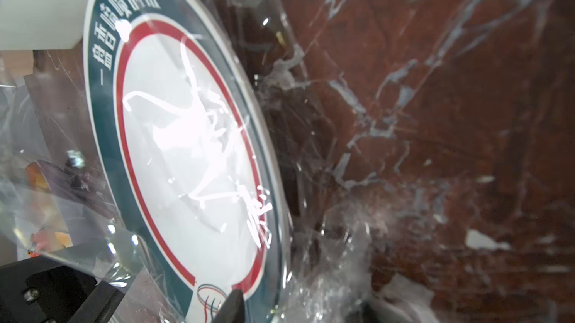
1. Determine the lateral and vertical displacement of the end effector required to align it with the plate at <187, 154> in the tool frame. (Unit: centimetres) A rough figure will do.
Left by 6 cm, up by 3 cm
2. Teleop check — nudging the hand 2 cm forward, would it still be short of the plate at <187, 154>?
Yes
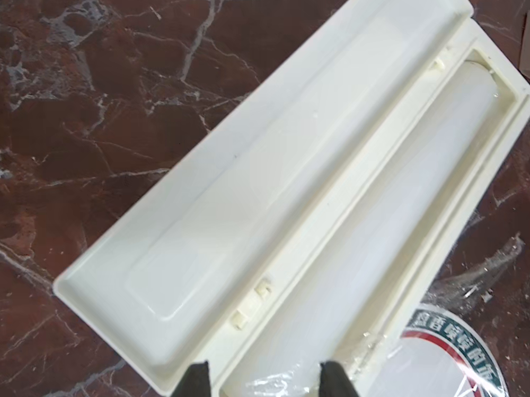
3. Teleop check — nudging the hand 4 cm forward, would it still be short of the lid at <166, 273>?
Yes
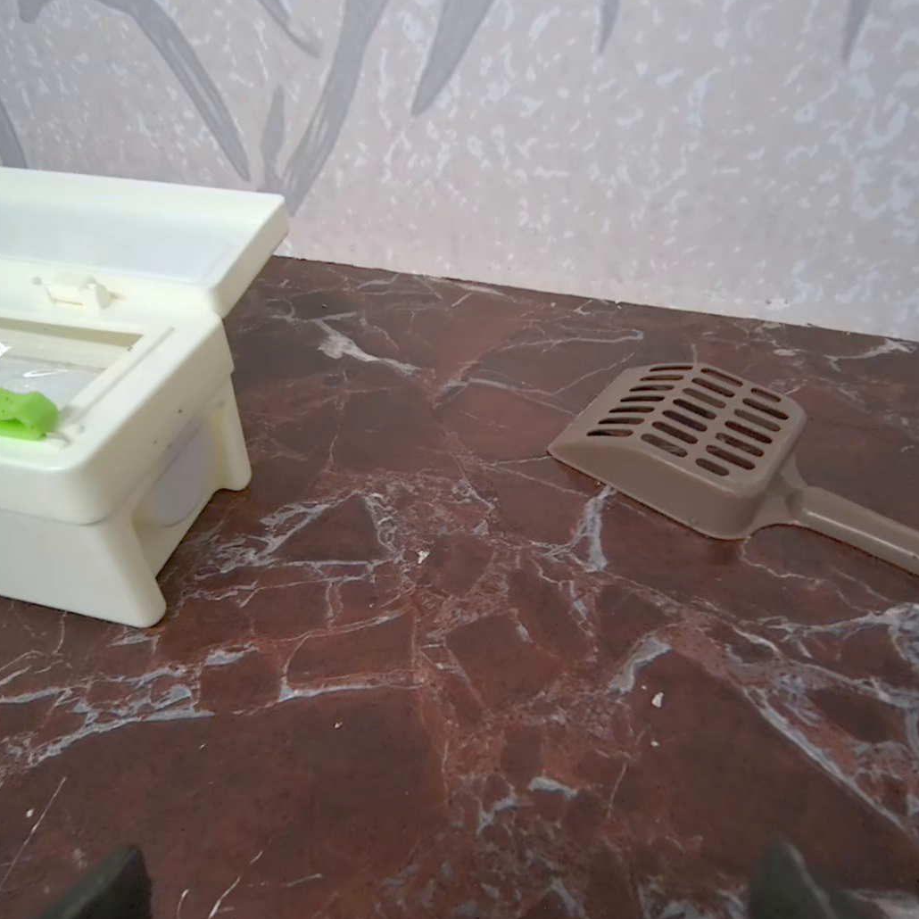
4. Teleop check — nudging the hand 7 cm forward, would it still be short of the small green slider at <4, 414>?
Yes
